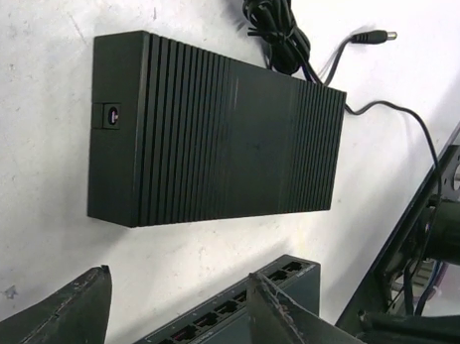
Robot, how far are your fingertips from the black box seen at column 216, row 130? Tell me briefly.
About 62 millimetres.
